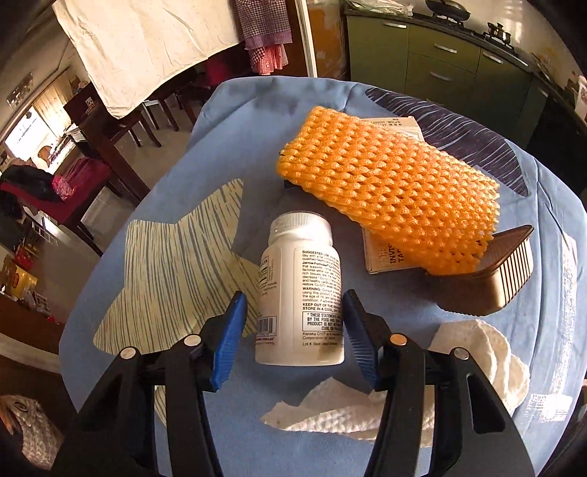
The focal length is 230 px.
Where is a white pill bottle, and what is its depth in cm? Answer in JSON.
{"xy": [301, 257], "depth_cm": 11.3}
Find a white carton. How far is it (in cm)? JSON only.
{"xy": [381, 257], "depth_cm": 13.7}
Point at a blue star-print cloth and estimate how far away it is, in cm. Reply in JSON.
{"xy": [239, 165], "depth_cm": 22.4}
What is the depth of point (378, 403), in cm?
8.8
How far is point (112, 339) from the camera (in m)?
0.15
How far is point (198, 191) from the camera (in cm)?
21.7
